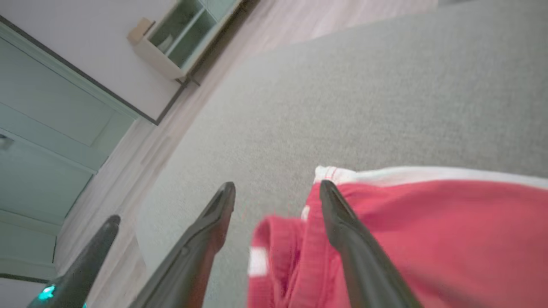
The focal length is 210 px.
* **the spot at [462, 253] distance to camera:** 114 millimetres
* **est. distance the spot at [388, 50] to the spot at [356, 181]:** 172 millimetres
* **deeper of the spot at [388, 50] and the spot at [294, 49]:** The spot at [294, 49]
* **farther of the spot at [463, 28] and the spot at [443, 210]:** The spot at [463, 28]
